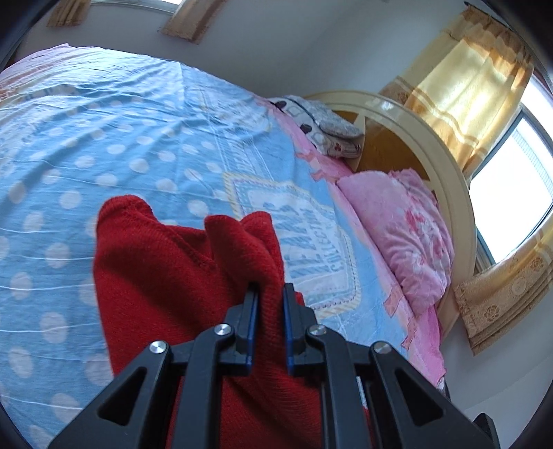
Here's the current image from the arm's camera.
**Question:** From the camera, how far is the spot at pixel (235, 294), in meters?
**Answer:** About 0.129 metres

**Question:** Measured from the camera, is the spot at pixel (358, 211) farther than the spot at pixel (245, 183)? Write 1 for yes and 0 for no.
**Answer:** 1

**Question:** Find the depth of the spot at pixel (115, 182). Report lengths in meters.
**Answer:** About 0.211 metres

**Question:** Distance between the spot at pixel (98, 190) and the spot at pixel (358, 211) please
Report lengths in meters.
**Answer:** About 0.700 metres

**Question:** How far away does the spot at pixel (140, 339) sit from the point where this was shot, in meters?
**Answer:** About 0.106 metres

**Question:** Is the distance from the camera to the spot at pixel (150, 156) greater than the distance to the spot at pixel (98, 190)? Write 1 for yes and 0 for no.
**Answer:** 1

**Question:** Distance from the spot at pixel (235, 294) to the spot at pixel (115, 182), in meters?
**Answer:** About 0.219 metres

